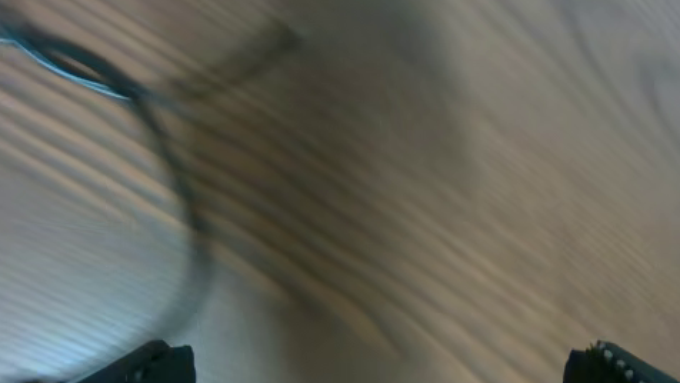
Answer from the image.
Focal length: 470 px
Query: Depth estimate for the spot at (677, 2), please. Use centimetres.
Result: around 33.5 centimetres
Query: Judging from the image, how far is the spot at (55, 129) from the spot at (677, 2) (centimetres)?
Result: around 41.8 centimetres
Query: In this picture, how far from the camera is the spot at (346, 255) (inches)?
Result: around 9.4 inches
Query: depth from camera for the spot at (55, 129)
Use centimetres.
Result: around 20.6 centimetres
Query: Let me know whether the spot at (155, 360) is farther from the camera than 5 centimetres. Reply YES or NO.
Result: YES
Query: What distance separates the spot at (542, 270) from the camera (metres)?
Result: around 0.275 metres
